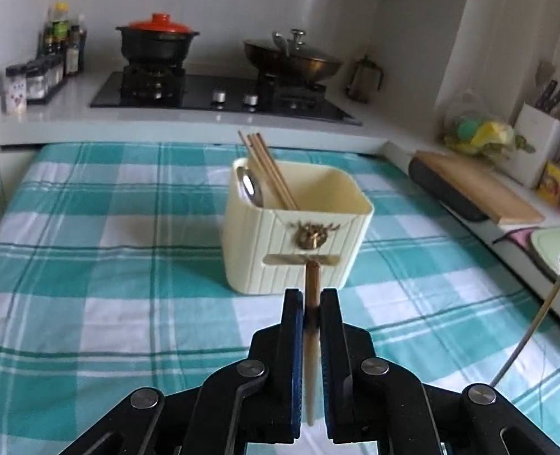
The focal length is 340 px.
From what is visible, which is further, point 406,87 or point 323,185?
point 406,87

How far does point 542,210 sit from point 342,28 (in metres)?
1.02

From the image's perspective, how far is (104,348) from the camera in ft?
1.01

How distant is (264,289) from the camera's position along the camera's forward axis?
41.8cm

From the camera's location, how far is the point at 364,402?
2.67 inches

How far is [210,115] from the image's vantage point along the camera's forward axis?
77.4cm

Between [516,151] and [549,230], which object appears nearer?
[549,230]

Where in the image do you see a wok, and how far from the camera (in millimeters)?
(293, 61), 879 millimeters

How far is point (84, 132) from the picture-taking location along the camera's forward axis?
636 mm

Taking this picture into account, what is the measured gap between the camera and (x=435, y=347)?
39.1cm

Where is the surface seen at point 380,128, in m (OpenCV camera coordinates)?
(0.305, -0.303, 0.995)

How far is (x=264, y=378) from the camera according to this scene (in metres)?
0.07

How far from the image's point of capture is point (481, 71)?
0.96 m

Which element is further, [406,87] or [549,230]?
[406,87]

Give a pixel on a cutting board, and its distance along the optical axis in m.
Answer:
[478,187], 0.689 m

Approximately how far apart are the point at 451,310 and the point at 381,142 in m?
0.58

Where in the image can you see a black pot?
(157,42)

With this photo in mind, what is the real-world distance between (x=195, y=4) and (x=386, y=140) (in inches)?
32.36

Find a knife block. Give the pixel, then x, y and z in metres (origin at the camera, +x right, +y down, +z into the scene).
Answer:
[539,138], at (0.792, -0.268, 0.817)

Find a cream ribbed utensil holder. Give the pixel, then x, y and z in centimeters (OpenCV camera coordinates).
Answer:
[297, 227], at (1.8, 0.0, 37.1)

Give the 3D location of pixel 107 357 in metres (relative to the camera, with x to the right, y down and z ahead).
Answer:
(-0.174, 0.131, 0.299)

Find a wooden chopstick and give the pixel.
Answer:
[310, 344]

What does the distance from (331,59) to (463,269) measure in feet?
2.35
